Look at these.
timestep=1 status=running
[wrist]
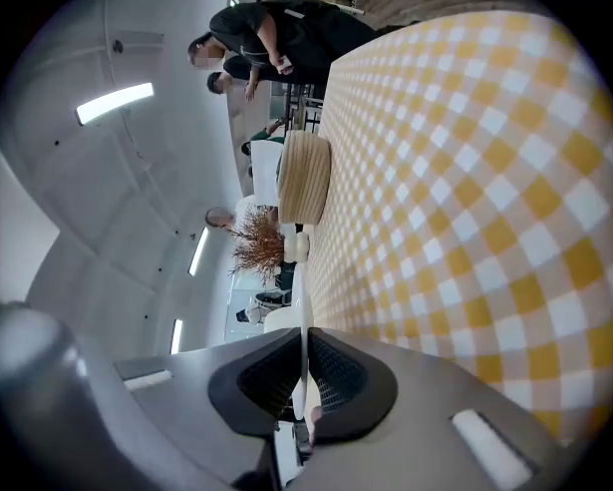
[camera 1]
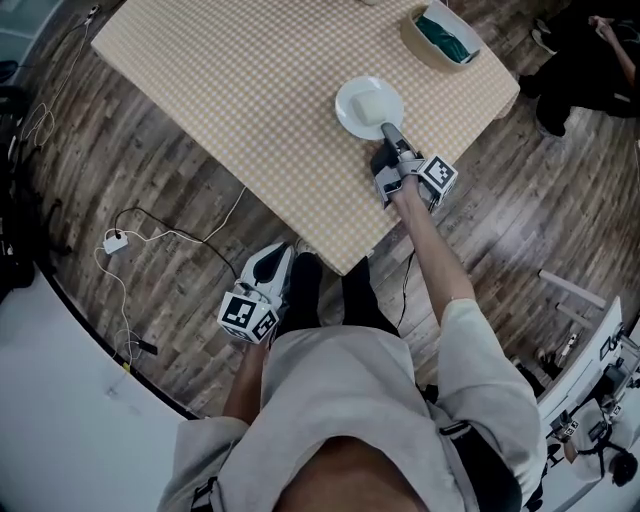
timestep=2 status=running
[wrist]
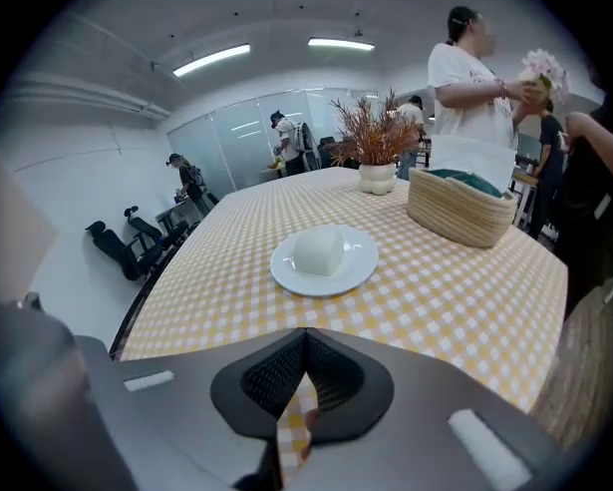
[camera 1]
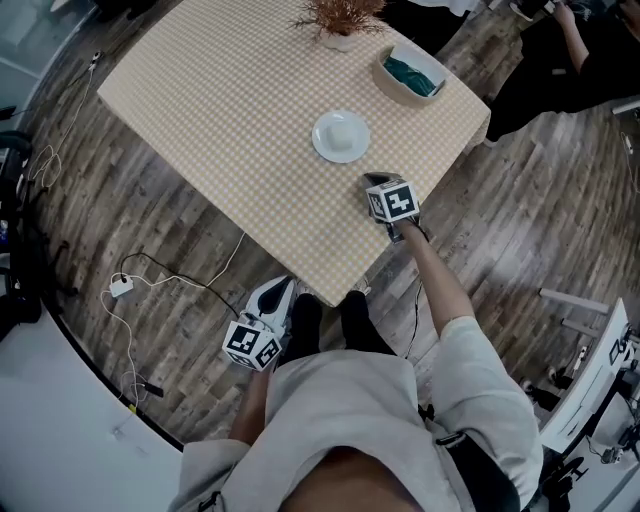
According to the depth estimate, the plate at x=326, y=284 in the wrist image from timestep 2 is 17.5 centimetres from the camera.
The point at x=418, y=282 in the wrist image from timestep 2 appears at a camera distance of 14.8 centimetres.
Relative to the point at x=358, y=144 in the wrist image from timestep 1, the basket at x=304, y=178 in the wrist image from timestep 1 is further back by 11.1 centimetres.
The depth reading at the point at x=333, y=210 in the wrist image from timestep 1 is 23.3 centimetres.
